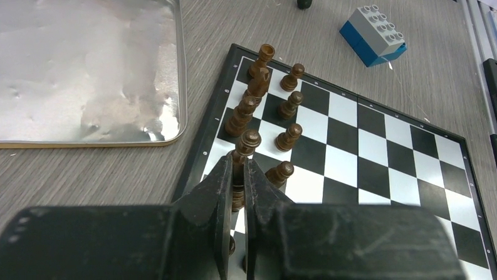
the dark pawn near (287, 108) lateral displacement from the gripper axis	43mm to the right
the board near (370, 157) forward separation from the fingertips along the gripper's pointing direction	59mm
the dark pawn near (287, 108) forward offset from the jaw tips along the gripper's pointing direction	83mm
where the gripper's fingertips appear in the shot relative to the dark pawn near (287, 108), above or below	below
